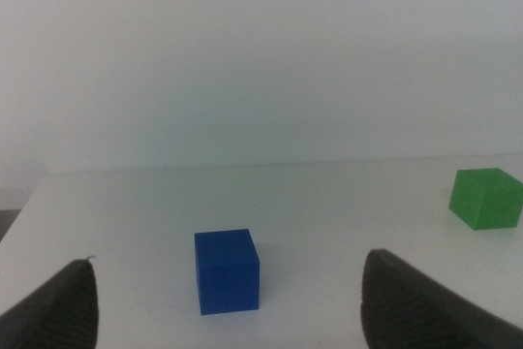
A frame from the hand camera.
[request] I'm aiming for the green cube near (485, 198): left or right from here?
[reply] right
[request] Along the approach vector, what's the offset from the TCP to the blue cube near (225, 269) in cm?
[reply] 20.0
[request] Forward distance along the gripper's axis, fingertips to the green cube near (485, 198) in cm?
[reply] 31.3
